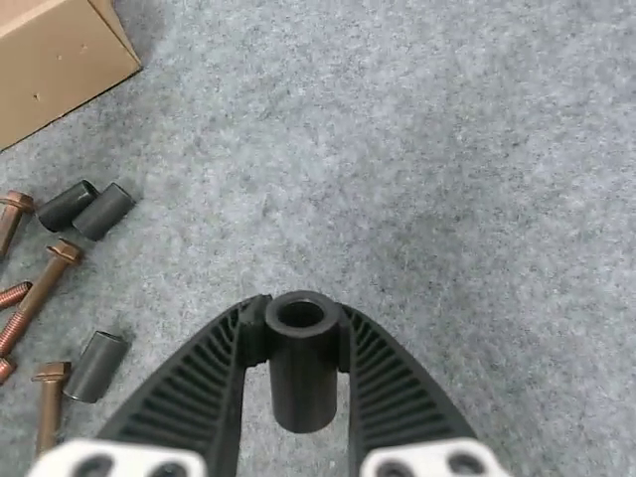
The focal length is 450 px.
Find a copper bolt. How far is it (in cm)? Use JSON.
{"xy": [52, 375], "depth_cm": 23.6}
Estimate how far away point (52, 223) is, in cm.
27.3
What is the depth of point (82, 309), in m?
0.263
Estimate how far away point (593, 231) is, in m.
0.232
